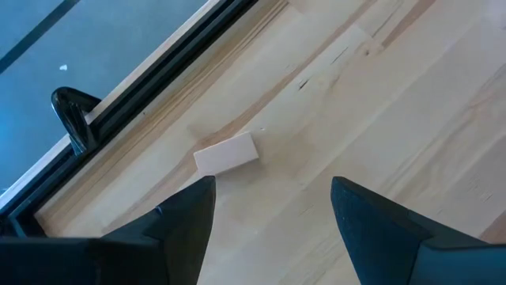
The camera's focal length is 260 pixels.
Question: Do you know how wide the tan block at (226, 153) is (centimeters)?
Answer: In reality, the tan block at (226, 153) is 2.8 centimetres wide.

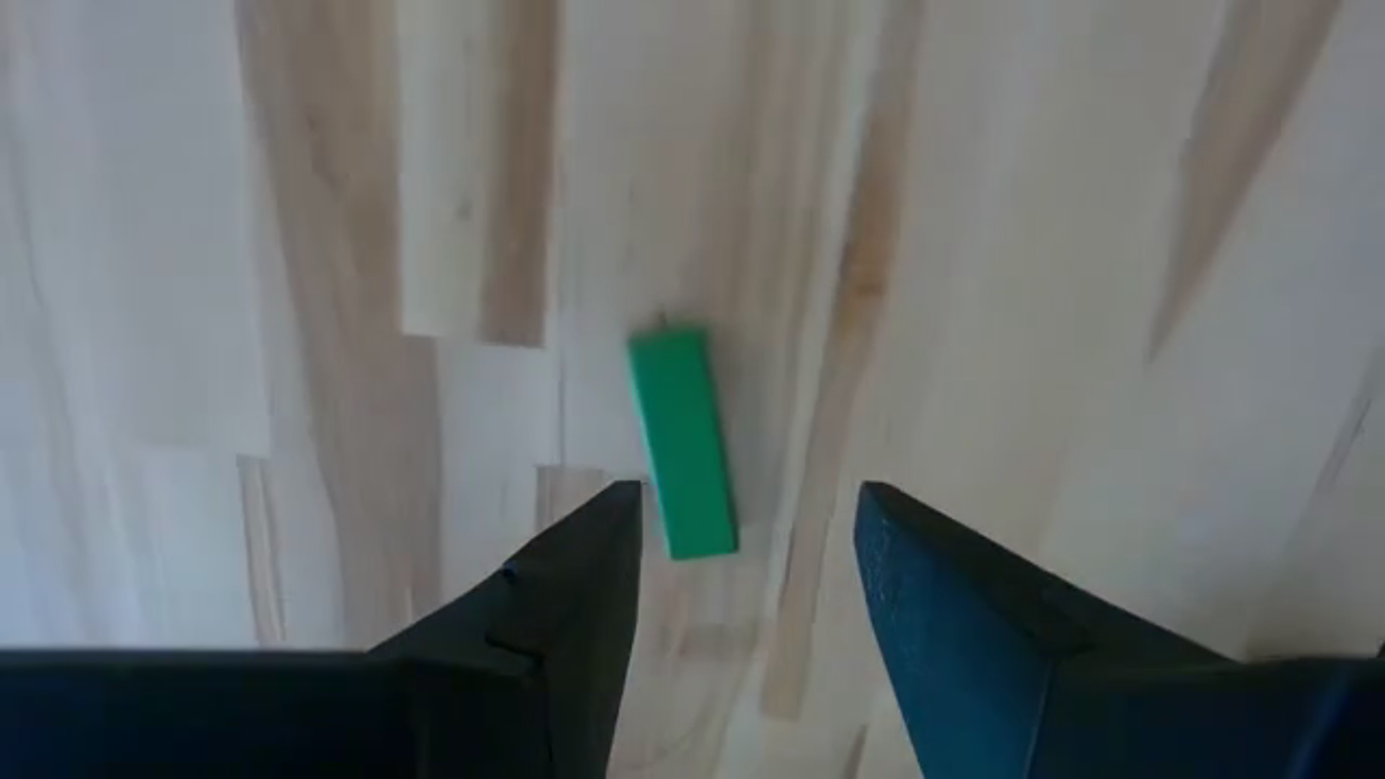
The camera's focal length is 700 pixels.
Question: Do you know how wide the single small green wooden bar at (682, 442) is (centimeters)?
Answer: In reality, the single small green wooden bar at (682, 442) is 2.6 centimetres wide.

